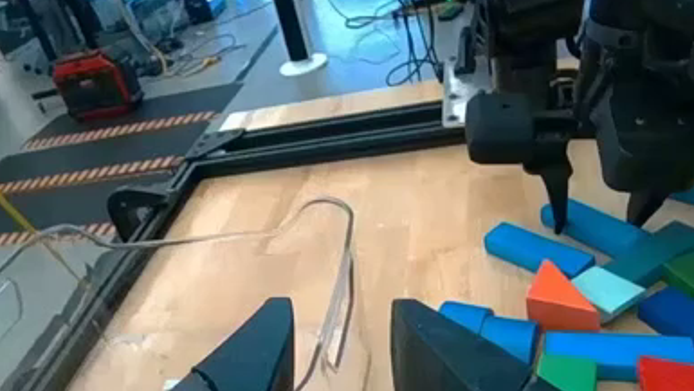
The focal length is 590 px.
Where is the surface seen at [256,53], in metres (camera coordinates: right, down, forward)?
(-0.646, -1.002, 4.155)

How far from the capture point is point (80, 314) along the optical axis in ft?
1.54

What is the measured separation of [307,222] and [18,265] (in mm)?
247

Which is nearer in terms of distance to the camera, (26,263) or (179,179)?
(26,263)

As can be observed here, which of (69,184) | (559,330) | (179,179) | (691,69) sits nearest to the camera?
(691,69)

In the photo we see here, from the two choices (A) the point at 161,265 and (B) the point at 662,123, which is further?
(A) the point at 161,265

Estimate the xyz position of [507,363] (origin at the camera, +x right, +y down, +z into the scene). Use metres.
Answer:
(0.021, 0.022, 0.078)

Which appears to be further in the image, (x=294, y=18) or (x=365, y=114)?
(x=294, y=18)

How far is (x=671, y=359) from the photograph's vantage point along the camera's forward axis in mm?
316

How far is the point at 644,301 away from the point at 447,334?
0.32 m

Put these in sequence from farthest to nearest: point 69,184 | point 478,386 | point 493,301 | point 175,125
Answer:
point 175,125, point 69,184, point 493,301, point 478,386

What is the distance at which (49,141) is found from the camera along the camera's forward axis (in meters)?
3.66

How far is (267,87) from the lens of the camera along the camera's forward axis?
3.49m

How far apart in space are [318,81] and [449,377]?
337.1 centimetres

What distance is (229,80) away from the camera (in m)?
3.80

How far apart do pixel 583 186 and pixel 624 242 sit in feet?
0.31

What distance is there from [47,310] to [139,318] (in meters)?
0.07

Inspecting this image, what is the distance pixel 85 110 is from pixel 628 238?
3.97 meters

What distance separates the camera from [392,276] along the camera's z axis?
450mm

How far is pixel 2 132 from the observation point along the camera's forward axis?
4.08 metres

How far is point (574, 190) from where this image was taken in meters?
0.49

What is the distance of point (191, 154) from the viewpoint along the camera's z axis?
0.69 meters

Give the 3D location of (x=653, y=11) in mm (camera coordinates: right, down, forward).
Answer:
(146, -87, 299)
